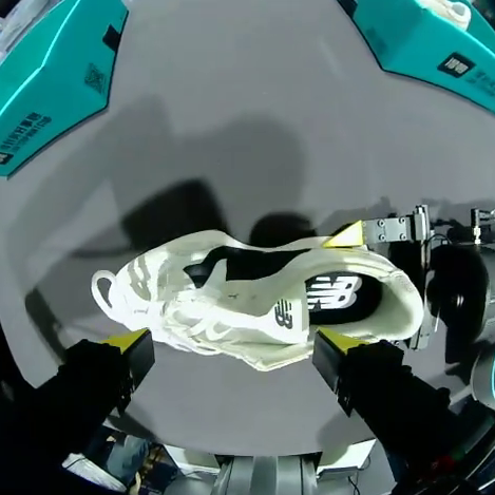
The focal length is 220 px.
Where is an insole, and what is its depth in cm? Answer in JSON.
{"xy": [341, 298], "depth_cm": 18.5}
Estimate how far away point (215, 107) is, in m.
0.221
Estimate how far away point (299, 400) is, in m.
0.254
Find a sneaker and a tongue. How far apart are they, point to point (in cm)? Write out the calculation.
Sneaker: pixel (268, 311), depth ≈ 14.4 cm
Tongue: pixel (287, 321), depth ≈ 14.4 cm
Gap in the image plane ≈ 1.5 cm
Depth gap = 14.4 − 14.4 = 0.0 cm
Distance = √(gap in the image plane² + depth gap²) = √(1.5² + 0.0²) = 1.5 cm
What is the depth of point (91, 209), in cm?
25.7
